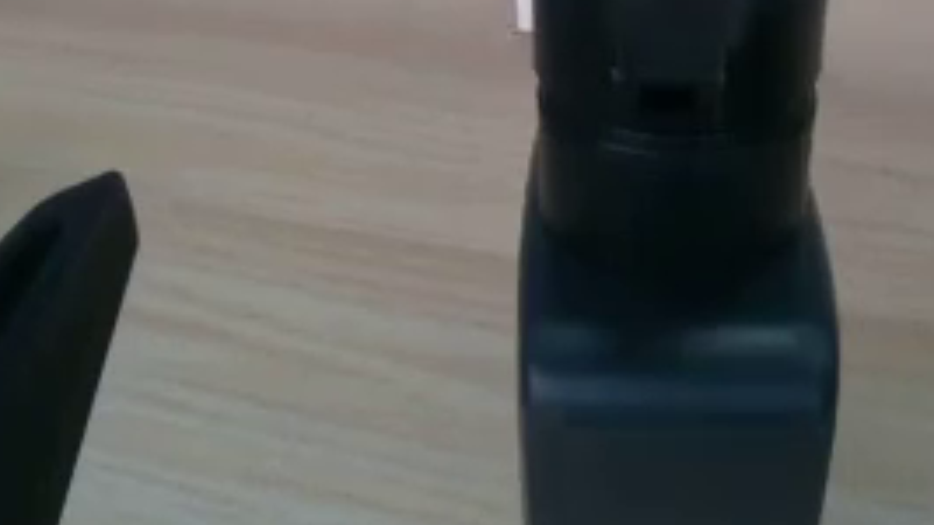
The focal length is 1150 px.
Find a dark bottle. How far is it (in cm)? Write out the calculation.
Pixel: (683, 337)
Edge pixels: (522, 355), (837, 355)
Span in pixels = 837 - 522 = 315 px
Real span ≈ 3.3 cm
Depth = focal length · real span / span in pixels = 1150 · 3.3 / 315 = 12.0 cm
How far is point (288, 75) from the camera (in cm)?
36.9
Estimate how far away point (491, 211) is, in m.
0.300
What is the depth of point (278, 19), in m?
0.402
